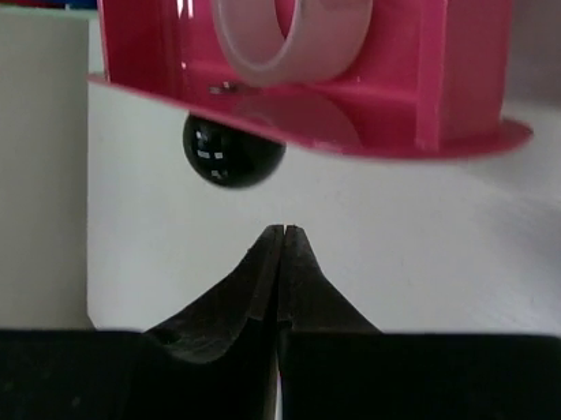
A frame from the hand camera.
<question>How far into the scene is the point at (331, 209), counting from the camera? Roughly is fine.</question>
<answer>Close to 26 cm.</answer>
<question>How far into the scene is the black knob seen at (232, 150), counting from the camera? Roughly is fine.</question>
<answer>Close to 15 cm.</answer>
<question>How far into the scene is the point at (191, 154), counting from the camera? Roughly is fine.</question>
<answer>Close to 16 cm.</answer>
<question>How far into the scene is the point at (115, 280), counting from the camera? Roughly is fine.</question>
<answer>Close to 57 cm.</answer>
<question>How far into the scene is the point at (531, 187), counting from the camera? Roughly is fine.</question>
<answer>Close to 17 cm.</answer>
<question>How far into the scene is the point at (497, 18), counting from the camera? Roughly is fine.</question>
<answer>Close to 9 cm.</answer>
